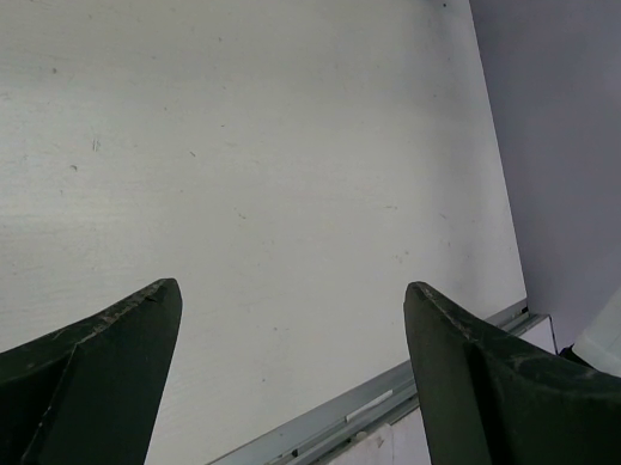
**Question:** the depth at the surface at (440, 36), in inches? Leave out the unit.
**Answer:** 25.9

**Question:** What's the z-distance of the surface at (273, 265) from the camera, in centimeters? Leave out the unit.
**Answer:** 36.0

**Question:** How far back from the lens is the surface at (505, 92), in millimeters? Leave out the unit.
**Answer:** 791

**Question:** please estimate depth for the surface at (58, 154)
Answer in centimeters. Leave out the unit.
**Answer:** 25.5

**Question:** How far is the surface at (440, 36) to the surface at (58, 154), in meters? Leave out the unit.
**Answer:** 0.564

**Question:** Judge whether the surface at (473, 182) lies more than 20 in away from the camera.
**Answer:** yes

